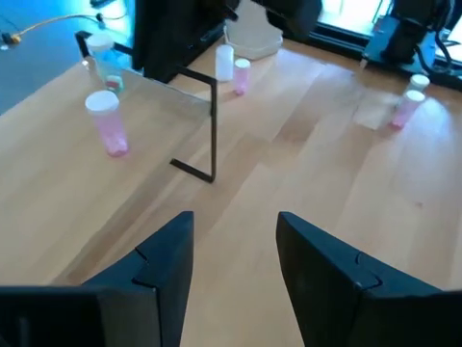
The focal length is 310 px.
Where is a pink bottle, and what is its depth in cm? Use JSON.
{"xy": [102, 100], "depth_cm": 26.9}
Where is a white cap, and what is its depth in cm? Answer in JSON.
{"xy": [100, 41], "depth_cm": 32.4}
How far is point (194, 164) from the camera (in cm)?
49.3
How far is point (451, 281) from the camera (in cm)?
37.6
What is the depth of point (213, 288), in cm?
37.5
